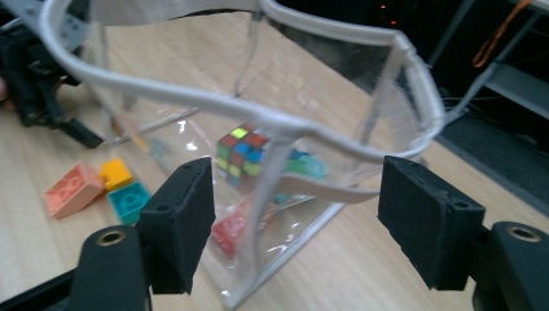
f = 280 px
From where the picture was taken, pixel (342, 235) is about 12.4 inches away.
The distance from the camera to pixel (326, 140) is 4.8 inches.
From the camera's viewpoint, the farther of pixel (275, 139) and pixel (238, 214) is pixel (238, 214).
Pixel (328, 262) lies at roughly 11.4 inches from the camera.
In camera coordinates, pixel (492, 66) has a depth of 61.4 inches.
